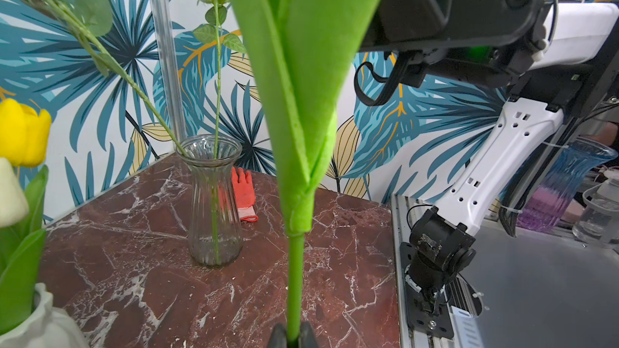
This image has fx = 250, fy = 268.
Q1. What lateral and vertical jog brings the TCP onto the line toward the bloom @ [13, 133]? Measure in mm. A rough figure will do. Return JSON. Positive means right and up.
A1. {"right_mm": -192, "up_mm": 44}

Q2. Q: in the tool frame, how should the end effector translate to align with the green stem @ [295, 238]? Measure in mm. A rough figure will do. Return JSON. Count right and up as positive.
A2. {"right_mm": 1, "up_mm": 43}

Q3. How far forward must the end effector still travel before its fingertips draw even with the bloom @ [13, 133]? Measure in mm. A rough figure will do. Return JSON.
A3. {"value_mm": 108}

